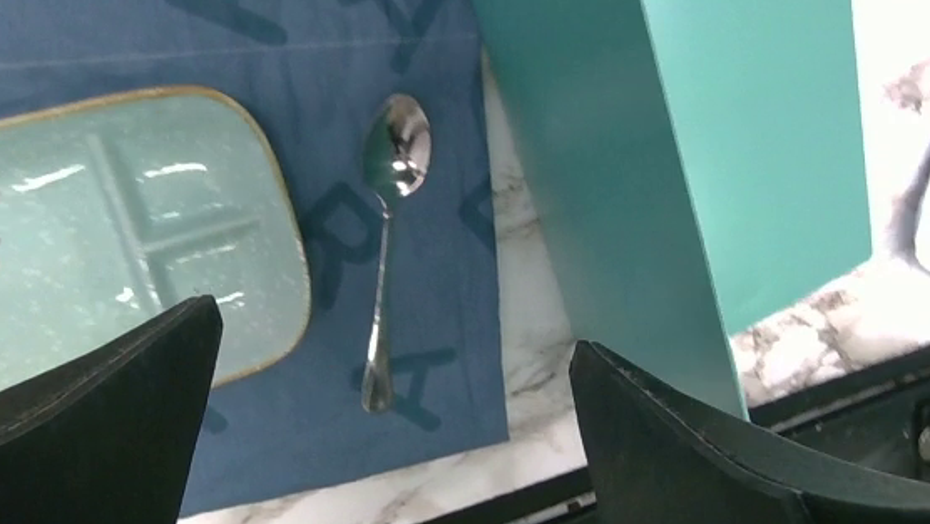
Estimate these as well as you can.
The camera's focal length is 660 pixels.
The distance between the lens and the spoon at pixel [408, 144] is 32.5 cm.
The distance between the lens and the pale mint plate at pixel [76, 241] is 29.2 cm.
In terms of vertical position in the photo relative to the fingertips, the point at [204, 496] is further down.
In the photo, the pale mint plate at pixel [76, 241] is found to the left of the gripper.
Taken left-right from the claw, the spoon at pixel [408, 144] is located 0.4 cm right.
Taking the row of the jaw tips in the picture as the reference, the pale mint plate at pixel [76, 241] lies above it.
